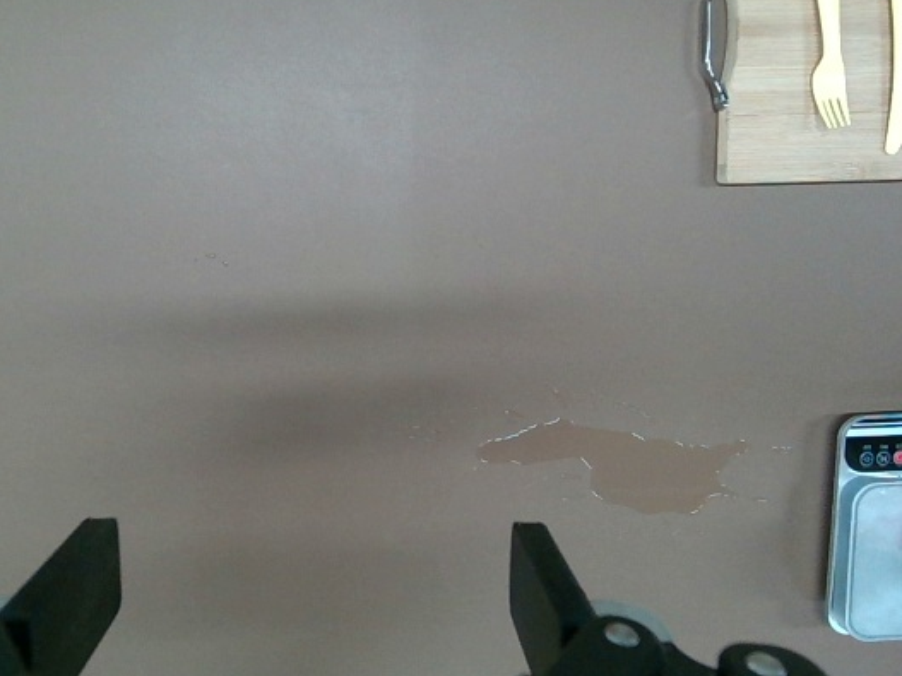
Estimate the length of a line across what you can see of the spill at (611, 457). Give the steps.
Physical span ~ 6.4 cm
Edge pixels: (607, 499), (615, 430)
Span in pixels = sqrt((615 - 607)**2 + (499 - 430)**2) = 69 px
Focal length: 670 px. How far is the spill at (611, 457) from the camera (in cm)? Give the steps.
Depth = focal length * physical span / span in pixels = 670 * 6.4 / 69 = 62.1 cm
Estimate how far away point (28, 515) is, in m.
0.565
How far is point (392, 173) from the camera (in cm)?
53.4
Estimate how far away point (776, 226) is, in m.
0.551
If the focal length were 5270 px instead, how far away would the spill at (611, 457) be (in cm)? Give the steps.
Depth = focal length * physical span / span in pixels = 5270 * 6.4 / 69 = 488.8 cm
